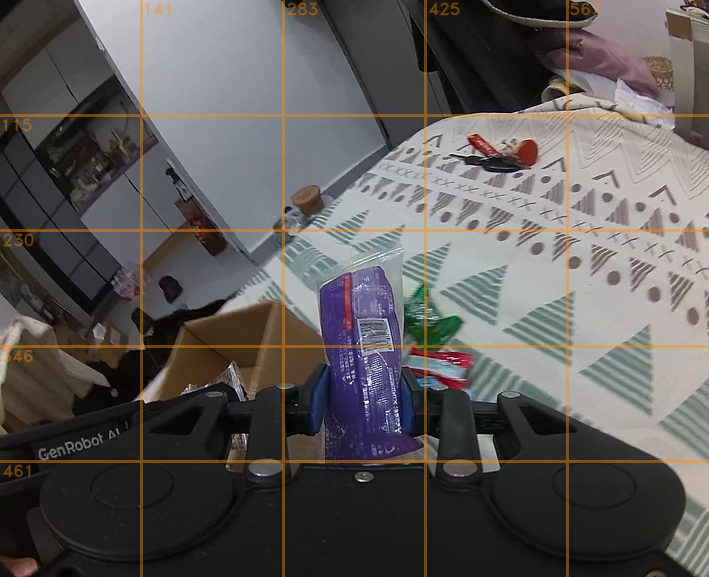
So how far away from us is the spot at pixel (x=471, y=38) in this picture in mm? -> 473mm
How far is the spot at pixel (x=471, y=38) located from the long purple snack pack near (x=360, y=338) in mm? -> 639mm
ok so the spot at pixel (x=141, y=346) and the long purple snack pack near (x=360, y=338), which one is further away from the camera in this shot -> the spot at pixel (x=141, y=346)
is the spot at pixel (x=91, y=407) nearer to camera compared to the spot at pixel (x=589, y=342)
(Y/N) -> N
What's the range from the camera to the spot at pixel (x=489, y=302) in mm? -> 305mm
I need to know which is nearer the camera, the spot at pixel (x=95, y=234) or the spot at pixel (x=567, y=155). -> the spot at pixel (x=567, y=155)
